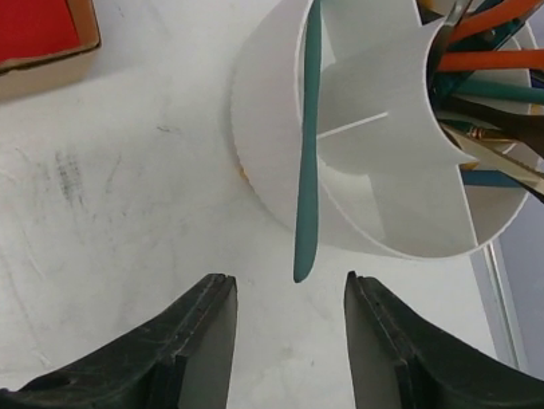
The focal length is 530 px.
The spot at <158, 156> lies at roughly 276 mm from the camera.
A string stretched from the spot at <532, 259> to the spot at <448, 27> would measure 281 mm.
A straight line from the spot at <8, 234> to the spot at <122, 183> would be 57 mm long.
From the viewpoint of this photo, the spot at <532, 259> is 418 mm away.
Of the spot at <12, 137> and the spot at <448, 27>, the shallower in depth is the spot at <448, 27>.
